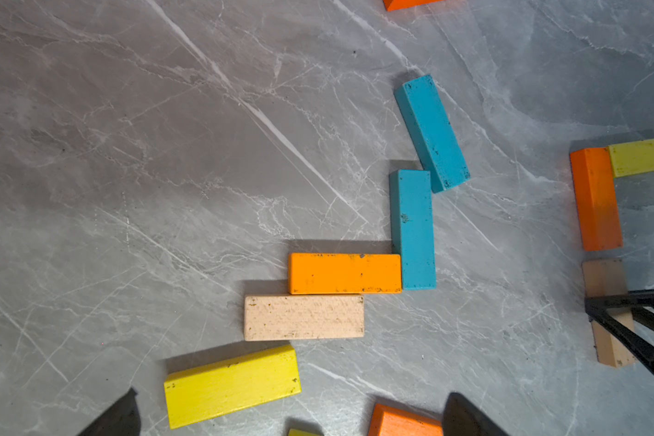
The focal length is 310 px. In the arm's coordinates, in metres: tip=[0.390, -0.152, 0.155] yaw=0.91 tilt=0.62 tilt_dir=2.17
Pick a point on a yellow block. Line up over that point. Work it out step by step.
Yellow block: at (209, 391)
Going straight down, the gripper lands at: (257, 335)
Error right in the image ≈ -0.030 m
Error up in the image ≈ -0.033 m
Image right, in the arm's axes = (cos(yaw), sin(yaw)) = (cos(0.91), sin(0.91)) = (0.614, 0.790)
Image up, in the arm's axes = (-sin(yaw), cos(yaw)) = (-0.790, 0.614)
Move = error right × image right + error up × image up = -0.030 × (0.614, 0.790) + (-0.033) × (-0.790, 0.614) = (0.008, -0.044) m
Target = tip + move = (0.390, -0.152) + (0.008, -0.044) = (0.398, -0.196) m
Length of the move = √(0.008² + (-0.044)²) = 0.045 m
Lined up to begin with (within 0.02 m)? 0.045 ≥ 0.02, so no
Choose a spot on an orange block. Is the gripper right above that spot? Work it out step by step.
Orange block: at (590, 161)
Going straight down, the gripper lands at: (257, 335)
Error right in the image ≈ 0.303 m
Error up in the image ≈ 0.136 m
Image right, in the arm's axes = (cos(yaw), sin(yaw)) = (cos(0.91), sin(0.91)) = (0.614, 0.790)
Image up, in the arm's axes = (-sin(yaw), cos(yaw)) = (-0.790, 0.614)
Move = error right × image right + error up × image up = 0.303 × (0.614, 0.790) + 0.136 × (-0.790, 0.614) = (0.079, 0.323) m
Target = tip + move = (0.390, -0.152) + (0.079, 0.323) = (0.469, 0.171) m
Length of the move = √(0.079² + 0.323²) = 0.333 m
Lined up (within 0.02 m)? 0.333 ≥ 0.02, so no
